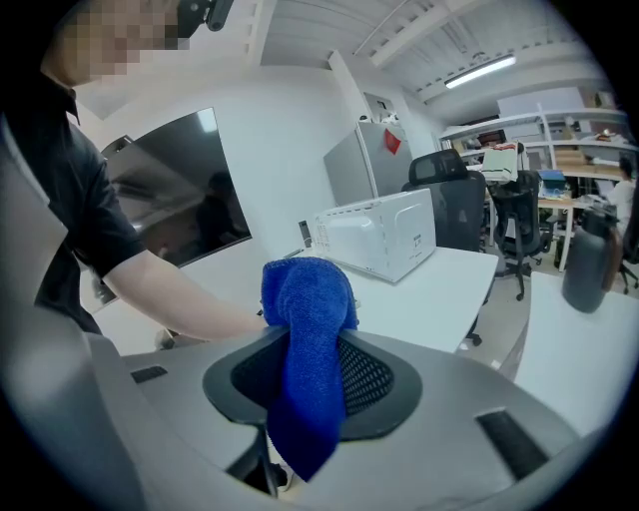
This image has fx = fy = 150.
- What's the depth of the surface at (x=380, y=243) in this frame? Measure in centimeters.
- 41.2 cm
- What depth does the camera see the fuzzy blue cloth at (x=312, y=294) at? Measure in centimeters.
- 10.4 cm
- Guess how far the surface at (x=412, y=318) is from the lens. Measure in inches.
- 11.9 in
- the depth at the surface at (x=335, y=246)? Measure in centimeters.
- 64.0 cm
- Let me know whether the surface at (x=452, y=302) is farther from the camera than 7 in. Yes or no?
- yes
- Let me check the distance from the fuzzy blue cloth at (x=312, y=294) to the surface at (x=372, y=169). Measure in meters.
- 0.994 m
